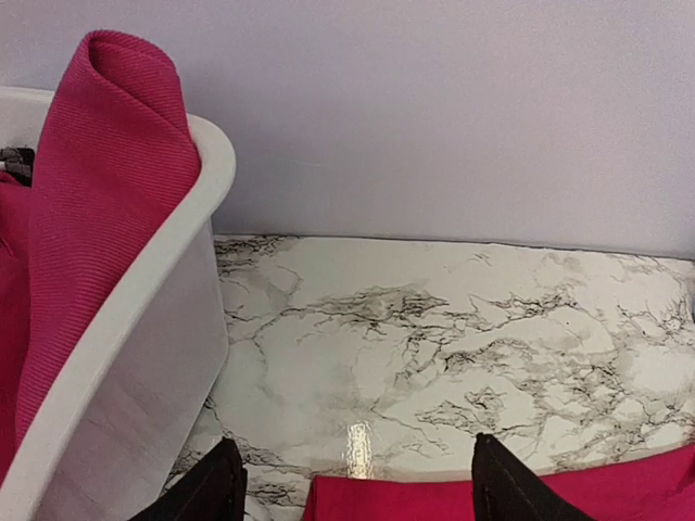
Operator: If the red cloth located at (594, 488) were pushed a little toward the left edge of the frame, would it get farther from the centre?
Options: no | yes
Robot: no
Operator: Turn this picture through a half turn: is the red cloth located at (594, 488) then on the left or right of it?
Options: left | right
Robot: left
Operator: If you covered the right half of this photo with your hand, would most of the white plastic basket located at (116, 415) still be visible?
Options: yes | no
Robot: yes
